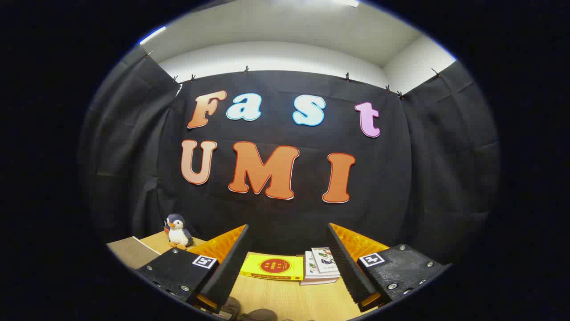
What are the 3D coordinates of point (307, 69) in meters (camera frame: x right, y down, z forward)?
(0.138, -0.852, 0.878)

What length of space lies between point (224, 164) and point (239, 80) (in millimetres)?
740

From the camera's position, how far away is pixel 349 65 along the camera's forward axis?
87.8 centimetres

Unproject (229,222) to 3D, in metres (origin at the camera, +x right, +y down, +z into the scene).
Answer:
(-0.366, 0.387, 0.774)

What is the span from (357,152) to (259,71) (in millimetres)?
975

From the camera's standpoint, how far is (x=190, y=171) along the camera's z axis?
32.74 inches

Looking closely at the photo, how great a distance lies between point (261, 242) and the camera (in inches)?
29.51

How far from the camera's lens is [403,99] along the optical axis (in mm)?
761

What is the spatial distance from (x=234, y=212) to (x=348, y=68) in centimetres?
147.9

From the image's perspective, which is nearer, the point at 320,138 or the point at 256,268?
the point at 256,268

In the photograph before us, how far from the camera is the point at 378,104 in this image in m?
0.781

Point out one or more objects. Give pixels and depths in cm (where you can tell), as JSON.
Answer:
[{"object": "yellow book", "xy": [272, 266], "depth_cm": 47.1}, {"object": "plush penguin", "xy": [178, 232], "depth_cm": 50.3}, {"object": "wooden table", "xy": [289, 298]}, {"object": "grey board", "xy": [131, 252]}]

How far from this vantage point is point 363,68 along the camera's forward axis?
0.870 metres

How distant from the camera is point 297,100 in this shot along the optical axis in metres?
0.810

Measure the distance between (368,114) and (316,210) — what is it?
743 millimetres

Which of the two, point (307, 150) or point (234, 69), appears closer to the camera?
point (307, 150)

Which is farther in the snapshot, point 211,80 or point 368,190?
point 211,80

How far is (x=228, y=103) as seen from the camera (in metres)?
0.861
